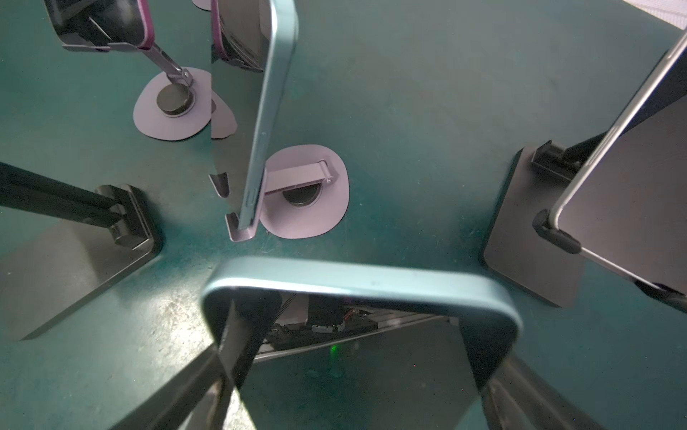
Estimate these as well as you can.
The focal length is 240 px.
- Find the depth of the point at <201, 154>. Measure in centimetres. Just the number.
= 22.7
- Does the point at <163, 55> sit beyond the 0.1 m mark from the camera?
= Yes.
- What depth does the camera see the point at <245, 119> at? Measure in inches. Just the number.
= 4.2
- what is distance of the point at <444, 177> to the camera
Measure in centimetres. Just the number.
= 21.7
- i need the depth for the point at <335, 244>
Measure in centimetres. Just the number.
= 20.0
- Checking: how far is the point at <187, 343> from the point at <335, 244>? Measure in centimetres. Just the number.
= 13.0
